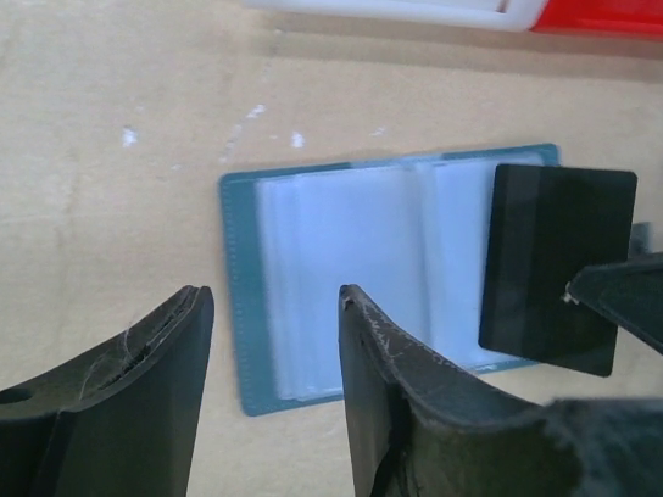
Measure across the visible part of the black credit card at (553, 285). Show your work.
Real size ≈ 8.3 cm
Edges: (545, 362), (567, 168)
Apparent size = √((567 - 545)² + (362 - 168)²) = 195 px
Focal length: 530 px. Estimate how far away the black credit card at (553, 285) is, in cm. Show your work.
Distance = focal length · real size / apparent size = 530 · 8.3 / 195 = 22.6 cm
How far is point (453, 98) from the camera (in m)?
0.24
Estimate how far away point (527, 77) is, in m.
0.25
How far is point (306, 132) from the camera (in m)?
0.23
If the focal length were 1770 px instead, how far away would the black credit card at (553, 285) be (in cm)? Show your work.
Distance = focal length · real size / apparent size = 1770 · 8.3 / 195 = 75.3 cm
